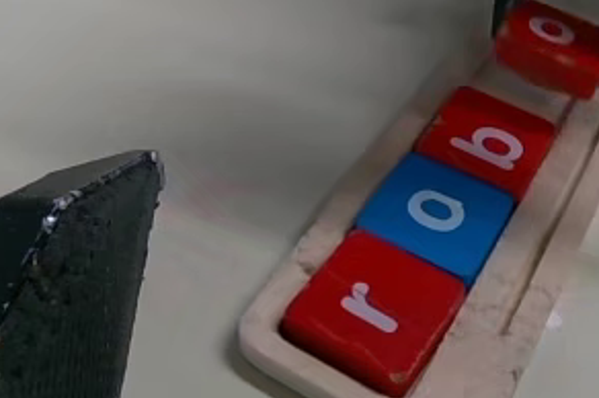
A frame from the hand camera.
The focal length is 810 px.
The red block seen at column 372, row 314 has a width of 3.1 cm.
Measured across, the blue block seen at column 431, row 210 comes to 3.1 cm.
